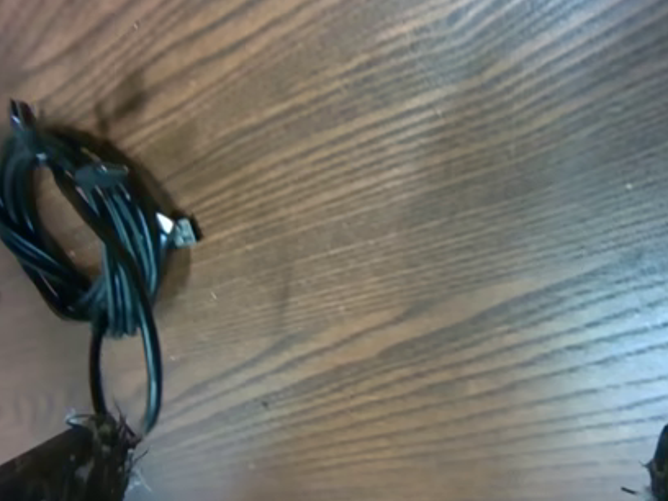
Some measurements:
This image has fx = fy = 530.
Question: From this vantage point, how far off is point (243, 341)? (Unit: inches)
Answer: 11.0 inches.

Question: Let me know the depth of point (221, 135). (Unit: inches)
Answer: 8.7 inches.

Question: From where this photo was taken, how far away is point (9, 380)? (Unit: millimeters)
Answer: 449 millimeters.

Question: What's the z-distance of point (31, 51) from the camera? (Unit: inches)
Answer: 10.0 inches.

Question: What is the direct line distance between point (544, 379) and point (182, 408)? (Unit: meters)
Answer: 0.229 meters.

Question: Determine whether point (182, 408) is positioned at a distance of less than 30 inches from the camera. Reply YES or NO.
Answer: YES.

